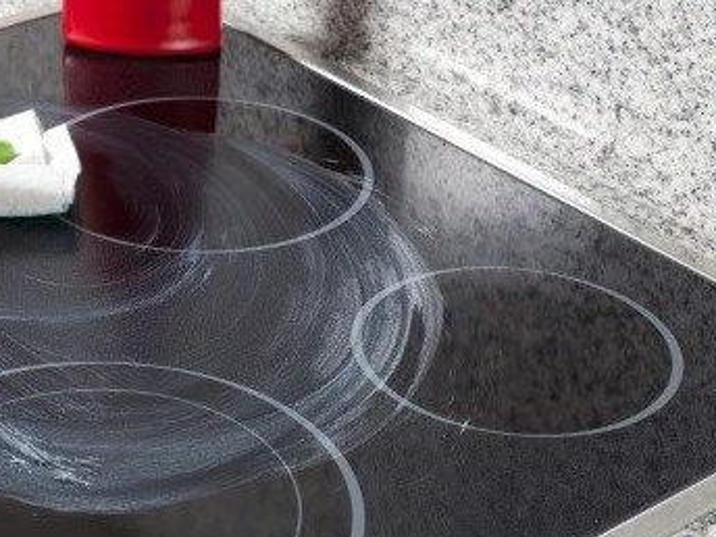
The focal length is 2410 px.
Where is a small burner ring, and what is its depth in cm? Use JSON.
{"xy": [521, 433], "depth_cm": 100.7}
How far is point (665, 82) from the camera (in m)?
1.135
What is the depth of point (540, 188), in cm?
118.3
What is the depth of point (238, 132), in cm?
123.3
